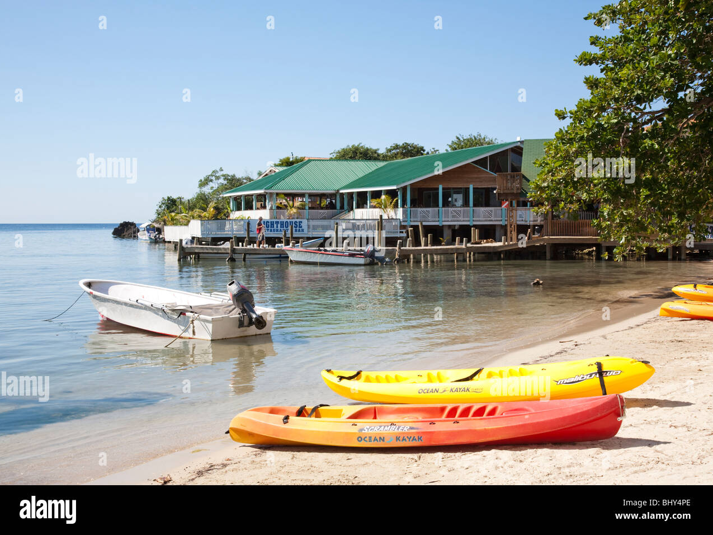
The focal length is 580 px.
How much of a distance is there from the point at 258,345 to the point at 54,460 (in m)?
7.20

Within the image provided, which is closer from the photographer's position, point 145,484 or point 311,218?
point 145,484

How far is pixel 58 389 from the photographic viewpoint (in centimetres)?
1071

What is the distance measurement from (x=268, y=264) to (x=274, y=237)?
404cm

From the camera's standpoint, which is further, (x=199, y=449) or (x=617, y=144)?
(x=617, y=144)

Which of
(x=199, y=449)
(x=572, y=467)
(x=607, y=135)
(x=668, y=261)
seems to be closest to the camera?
(x=572, y=467)

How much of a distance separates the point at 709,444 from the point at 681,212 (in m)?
13.3

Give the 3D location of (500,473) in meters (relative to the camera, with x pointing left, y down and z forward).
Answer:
(-1.41, 2.01, 5.71)

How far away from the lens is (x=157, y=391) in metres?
10.4

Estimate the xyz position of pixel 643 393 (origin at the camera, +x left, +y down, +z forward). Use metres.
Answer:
(-4.08, 1.79, 8.29)

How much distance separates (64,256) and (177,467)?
56686 mm

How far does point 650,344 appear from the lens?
12.1 metres

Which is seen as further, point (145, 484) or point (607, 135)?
point (607, 135)

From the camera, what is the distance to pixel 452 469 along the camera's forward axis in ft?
19.5

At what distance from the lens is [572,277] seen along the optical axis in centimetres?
2978

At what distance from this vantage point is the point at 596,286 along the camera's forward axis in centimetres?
2587

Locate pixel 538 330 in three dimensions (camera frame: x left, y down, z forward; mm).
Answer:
(-4892, 1693, 15700)

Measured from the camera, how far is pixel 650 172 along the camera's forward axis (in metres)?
16.9

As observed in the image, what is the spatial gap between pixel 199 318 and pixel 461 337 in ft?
21.8

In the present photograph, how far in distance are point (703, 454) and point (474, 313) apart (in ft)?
44.2

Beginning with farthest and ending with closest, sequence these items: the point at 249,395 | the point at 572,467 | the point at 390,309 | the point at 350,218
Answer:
1. the point at 350,218
2. the point at 390,309
3. the point at 249,395
4. the point at 572,467

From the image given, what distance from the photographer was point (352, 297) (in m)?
23.4

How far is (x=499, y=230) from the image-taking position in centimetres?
4390
